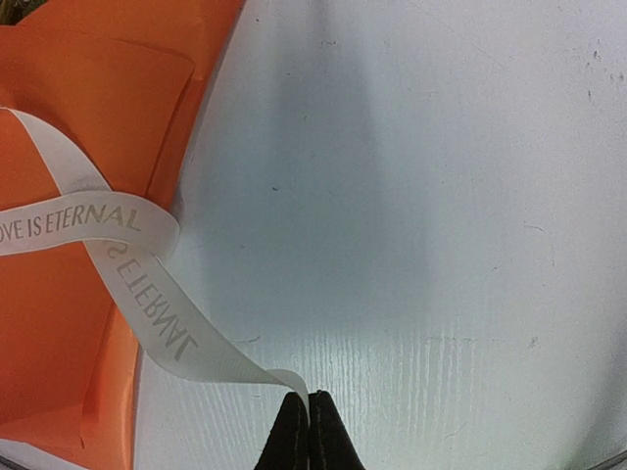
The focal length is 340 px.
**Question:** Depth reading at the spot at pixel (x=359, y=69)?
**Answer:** ~0.149 m

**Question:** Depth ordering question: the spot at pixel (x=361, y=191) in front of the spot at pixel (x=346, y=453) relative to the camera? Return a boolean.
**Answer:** false

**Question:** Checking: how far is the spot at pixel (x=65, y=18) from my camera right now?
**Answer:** ~0.114 m

